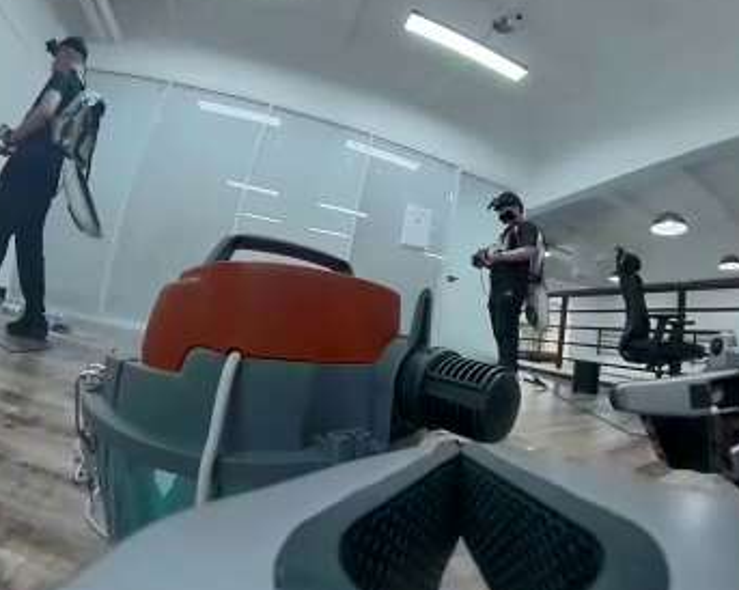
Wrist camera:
Determine the distance from the point at (561,119) to the vacuum cleaner near (276,354).
Answer: Around 4.69 m, point to point.
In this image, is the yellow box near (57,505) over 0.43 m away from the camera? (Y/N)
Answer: The camera can't see the yellow box from here.
